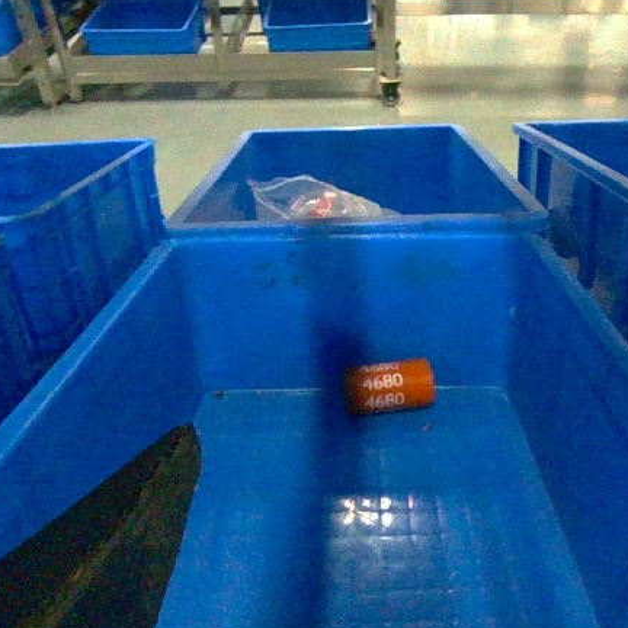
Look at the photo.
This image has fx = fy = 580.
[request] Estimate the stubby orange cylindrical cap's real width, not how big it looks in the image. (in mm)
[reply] Approx. 43 mm
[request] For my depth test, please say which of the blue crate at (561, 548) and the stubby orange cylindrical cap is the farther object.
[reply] The stubby orange cylindrical cap
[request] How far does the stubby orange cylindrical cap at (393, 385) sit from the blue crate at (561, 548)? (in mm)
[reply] Approx. 192 mm
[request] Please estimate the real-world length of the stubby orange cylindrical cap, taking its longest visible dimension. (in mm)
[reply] Approx. 79 mm
